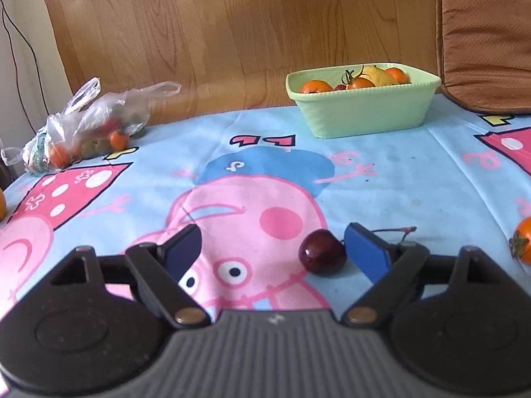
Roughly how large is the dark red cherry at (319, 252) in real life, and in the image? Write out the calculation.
True size ~ 2.6 cm
Endpoints: (304, 238), (338, 270)
Size in pixels = sqrt((338 - 304)**2 + (270 - 238)**2) = 47 px
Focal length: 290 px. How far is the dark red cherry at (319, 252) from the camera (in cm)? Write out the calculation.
Distance = focal length * true size / size in pixels = 290 * 2.6 / 47 = 16.0 cm
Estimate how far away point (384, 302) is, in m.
0.062
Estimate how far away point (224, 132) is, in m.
0.373
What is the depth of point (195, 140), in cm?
36.5
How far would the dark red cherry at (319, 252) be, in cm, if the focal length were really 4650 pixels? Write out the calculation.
Distance = focal length * true size / size in pixels = 4650 * 2.6 / 47 = 257.2 cm
